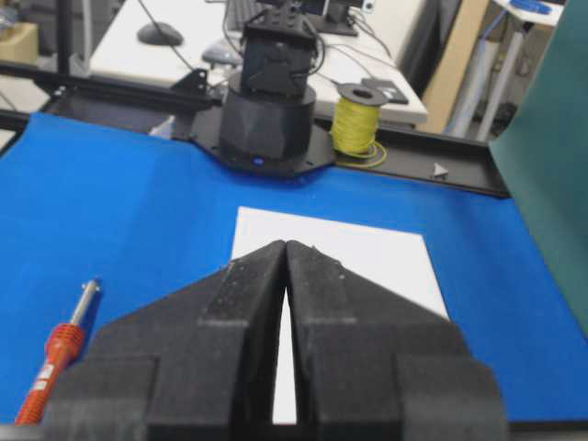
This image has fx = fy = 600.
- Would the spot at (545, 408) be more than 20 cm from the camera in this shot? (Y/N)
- Y
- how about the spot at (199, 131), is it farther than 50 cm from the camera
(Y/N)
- Y
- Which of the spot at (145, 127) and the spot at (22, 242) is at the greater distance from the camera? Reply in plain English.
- It would be the spot at (145, 127).
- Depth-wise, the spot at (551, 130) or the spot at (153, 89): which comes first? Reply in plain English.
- The closer one is the spot at (551, 130).
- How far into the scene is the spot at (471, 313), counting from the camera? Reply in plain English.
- Roughly 60.9 cm.
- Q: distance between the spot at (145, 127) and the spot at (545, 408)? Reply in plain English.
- Somewhere around 65.4 cm.
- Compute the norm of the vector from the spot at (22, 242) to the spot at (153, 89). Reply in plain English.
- Straight line: 47.4 cm.
